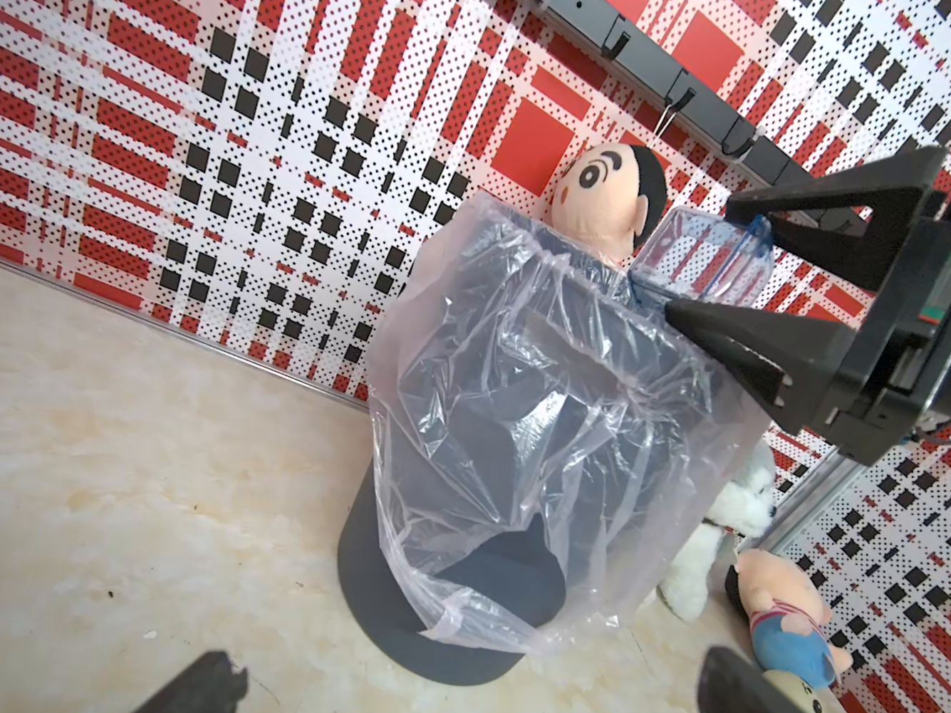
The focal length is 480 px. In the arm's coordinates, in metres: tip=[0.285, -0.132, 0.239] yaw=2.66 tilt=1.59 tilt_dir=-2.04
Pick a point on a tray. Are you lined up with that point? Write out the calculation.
Tray: pixel (701, 257)
Spot straight below the gripper: below the image
Gap right in the image ~ 0.082 m
Gap up in the image ~ 0.179 m
Image right, in the arm's axes = (cos(yaw), sin(yaw)) = (cos(2.66), sin(2.66)) = (-0.886, 0.463)
Image up, in the arm's axes = (-sin(yaw), cos(yaw)) = (-0.463, -0.886)
Move = gap right * image right + gap up * image up = 0.082 * (-0.886, 0.463) + 0.179 * (-0.463, -0.886) = (-0.156, -0.121) m
New position = tip + move = (0.285, -0.132) + (-0.156, -0.121) = (0.129, -0.253) m
Distance to move = sqrt((-0.156)**2 + (-0.121)**2) = 0.197 m
Lined up (within 0.02 m)? 0.197 >= 0.02, so no
